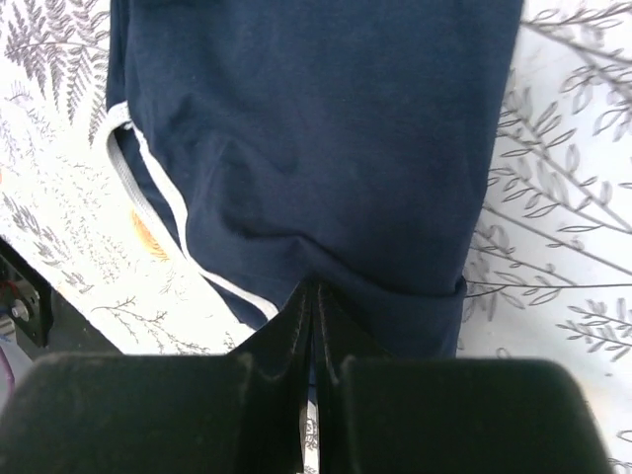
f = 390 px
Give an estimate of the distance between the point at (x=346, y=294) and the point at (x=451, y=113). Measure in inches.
2.5
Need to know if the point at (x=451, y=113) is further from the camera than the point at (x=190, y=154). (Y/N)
N
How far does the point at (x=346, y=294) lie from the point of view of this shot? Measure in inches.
5.1
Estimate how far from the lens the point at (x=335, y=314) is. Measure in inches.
4.3
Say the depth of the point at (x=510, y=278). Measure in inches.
4.5
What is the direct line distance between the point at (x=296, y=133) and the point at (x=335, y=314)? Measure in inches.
2.3
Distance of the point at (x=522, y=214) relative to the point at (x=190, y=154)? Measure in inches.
4.6
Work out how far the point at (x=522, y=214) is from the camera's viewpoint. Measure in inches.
4.2
